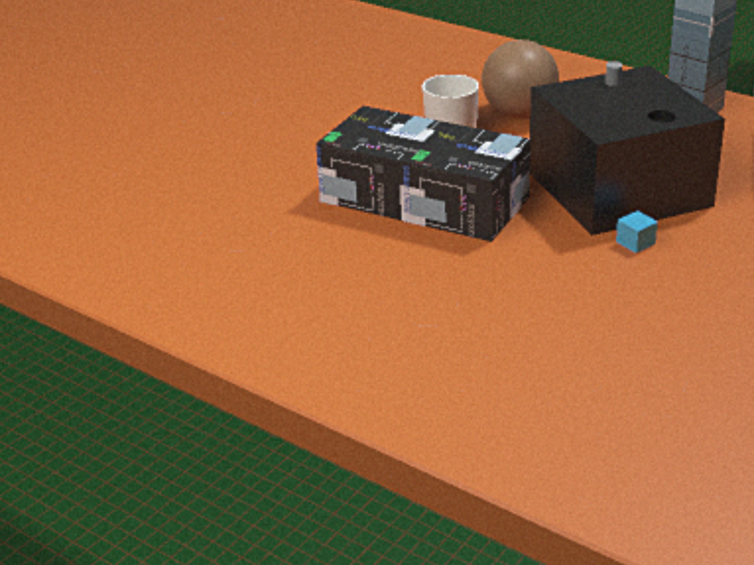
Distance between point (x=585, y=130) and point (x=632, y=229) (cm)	7.7
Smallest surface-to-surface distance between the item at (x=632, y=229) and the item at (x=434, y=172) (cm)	8.1
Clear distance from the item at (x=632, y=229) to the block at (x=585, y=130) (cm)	1.0
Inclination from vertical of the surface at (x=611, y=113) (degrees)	90
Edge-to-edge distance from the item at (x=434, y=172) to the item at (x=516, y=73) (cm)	10.0
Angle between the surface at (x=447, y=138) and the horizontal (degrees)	0
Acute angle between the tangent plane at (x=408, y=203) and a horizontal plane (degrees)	90
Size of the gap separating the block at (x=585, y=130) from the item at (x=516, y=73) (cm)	6.5
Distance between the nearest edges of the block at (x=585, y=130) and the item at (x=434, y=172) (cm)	1.8
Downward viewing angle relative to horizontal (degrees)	33
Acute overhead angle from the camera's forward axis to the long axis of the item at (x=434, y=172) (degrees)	60
